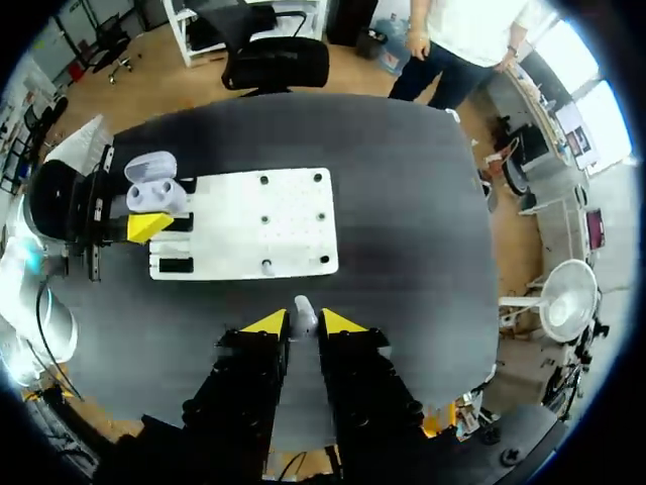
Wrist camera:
**Question:** Is the board at pixel (253, 216) more distant from the camera than 20cm?
**Answer:** Yep

**Question:** Determine the distance from the open case at pixel (154, 182) to point (412, 244). No need to be exact.
**Answer:** About 35cm, straight-line.

**Question:** How far does the camera sit from the open case at pixel (154, 182)? No need to be exact.
**Answer:** I'd say 13cm.

**Question:** Now determine: point (411, 137) or point (407, 323), which is farther from the camera?
**Answer:** Farther: point (411, 137)

**Question:** i need the depth for point (368, 78)
No need to be exact.
**Answer:** Depth: 133cm.

